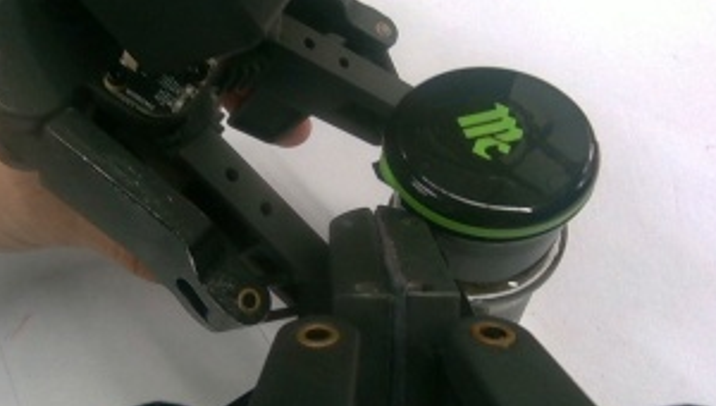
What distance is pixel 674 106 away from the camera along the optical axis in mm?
241

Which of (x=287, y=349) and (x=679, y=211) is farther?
(x=679, y=211)

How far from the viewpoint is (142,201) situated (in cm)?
9.1

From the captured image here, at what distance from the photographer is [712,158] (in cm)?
22.4

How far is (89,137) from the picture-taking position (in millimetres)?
89

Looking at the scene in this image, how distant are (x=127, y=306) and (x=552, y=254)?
6.58 inches

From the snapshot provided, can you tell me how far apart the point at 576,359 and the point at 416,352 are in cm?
13.0

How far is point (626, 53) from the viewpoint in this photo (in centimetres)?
26.2

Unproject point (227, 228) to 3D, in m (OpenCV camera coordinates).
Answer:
(-0.028, 0.005, 0.110)

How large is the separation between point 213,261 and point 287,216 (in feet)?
0.06

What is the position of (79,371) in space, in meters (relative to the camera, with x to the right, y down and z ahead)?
(-0.108, 0.065, 0.192)

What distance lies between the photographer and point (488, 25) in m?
0.28

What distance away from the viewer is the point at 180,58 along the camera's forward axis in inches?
3.27

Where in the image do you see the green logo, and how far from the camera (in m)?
(488,127), 0.103 m

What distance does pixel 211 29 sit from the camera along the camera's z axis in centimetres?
7.7

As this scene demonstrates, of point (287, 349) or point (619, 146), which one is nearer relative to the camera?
point (287, 349)

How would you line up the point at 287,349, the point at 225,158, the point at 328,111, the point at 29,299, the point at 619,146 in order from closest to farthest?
the point at 287,349, the point at 225,158, the point at 328,111, the point at 29,299, the point at 619,146
